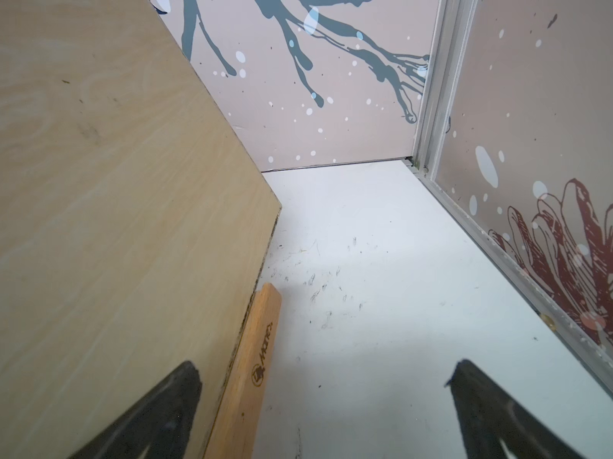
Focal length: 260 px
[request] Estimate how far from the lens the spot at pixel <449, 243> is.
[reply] 289 mm
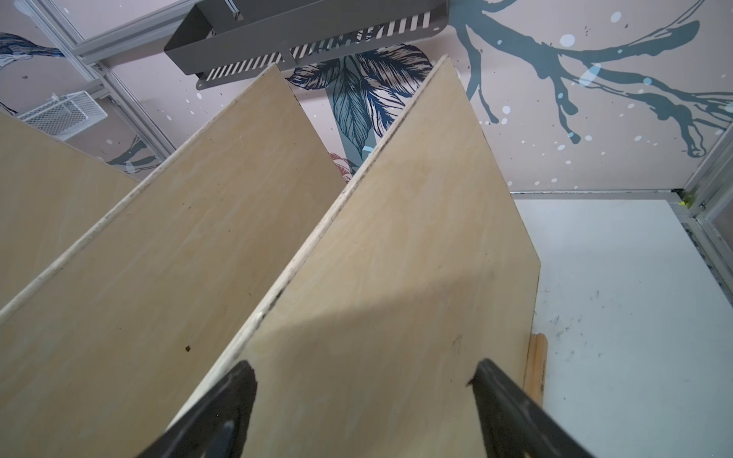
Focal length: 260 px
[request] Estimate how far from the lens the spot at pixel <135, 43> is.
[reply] 513 mm
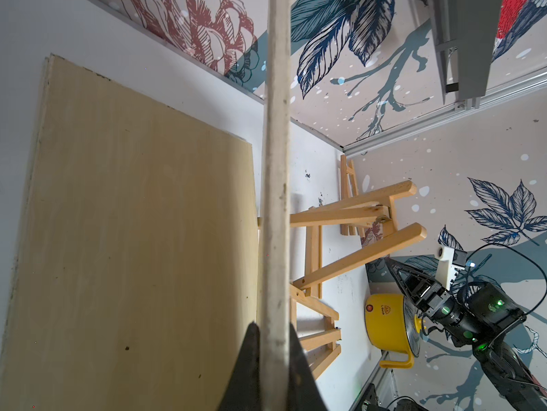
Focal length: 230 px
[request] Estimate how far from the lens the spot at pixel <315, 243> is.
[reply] 505 mm
